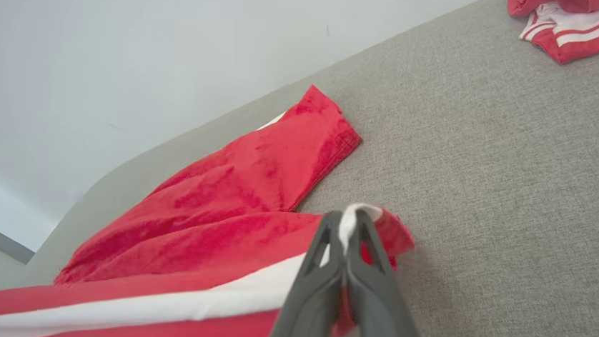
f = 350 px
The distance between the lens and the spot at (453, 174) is 8.8 in.
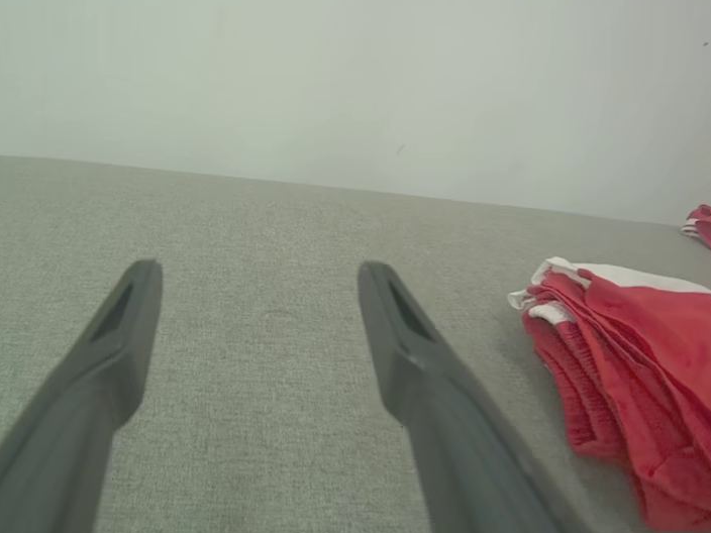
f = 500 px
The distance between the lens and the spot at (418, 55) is 26.1 in.
